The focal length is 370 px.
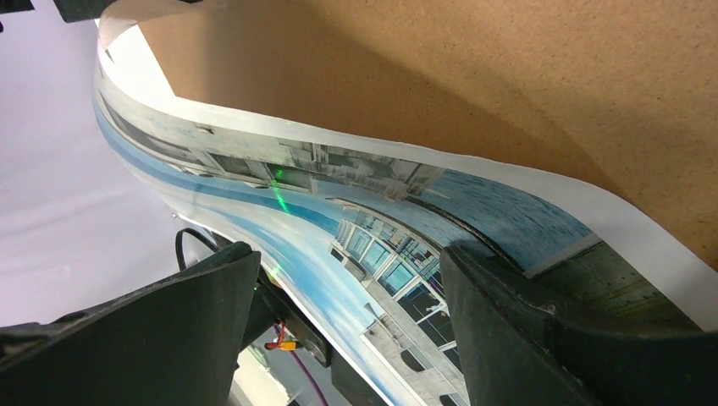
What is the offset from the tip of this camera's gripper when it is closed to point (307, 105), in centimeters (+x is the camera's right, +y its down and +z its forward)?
(-1.9, -6.3, 2.0)

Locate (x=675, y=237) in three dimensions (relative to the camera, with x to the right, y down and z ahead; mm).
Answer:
(77, 8, 87)

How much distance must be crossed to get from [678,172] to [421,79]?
70mm

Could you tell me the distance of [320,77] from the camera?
0.500 feet

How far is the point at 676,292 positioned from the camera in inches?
3.70

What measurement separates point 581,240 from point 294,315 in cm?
31.9

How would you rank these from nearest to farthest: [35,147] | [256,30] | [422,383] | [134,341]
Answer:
[134,341] → [256,30] → [422,383] → [35,147]

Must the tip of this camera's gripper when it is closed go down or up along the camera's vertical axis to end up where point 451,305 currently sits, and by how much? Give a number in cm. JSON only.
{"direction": "down", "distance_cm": 2.1}

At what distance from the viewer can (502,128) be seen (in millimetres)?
105

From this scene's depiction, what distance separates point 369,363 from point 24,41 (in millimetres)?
461

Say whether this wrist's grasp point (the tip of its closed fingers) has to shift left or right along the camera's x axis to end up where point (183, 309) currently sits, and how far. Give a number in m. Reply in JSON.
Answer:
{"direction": "left", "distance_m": 0.038}

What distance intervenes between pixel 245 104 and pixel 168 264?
0.578 meters

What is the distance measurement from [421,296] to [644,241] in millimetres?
109

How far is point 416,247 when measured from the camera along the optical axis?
16.6 cm

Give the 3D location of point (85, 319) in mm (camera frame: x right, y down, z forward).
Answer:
(-51, 22, 68)

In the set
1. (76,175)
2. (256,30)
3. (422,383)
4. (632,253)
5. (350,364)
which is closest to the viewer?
(632,253)

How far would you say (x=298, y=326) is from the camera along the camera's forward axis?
385 millimetres

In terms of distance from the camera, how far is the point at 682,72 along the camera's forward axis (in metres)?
0.071

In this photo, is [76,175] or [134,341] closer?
[134,341]

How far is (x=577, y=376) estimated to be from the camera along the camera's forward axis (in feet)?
0.201

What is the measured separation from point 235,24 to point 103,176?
441 millimetres

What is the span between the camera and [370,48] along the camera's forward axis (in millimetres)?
125

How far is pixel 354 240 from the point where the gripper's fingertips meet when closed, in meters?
0.052

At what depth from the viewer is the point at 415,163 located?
0.131m

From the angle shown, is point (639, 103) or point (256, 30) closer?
point (639, 103)

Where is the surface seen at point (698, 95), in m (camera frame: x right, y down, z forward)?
(0.067, -0.021, 0.071)

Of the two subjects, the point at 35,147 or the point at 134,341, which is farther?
the point at 35,147
